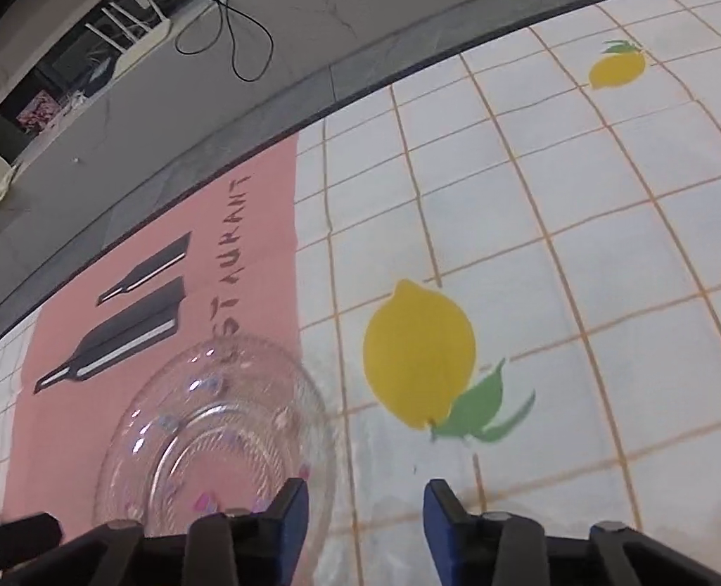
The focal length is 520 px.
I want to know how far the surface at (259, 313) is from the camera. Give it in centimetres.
Somewhere near 26.3 centimetres.
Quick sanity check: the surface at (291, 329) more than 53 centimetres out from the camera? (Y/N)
N
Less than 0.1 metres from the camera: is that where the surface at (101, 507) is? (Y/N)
N
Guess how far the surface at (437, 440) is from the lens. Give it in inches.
7.2 inches or so.
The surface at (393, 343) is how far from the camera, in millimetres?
Depth: 215 millimetres.
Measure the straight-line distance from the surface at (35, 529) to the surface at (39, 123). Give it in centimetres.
Straight line: 173.8 centimetres.
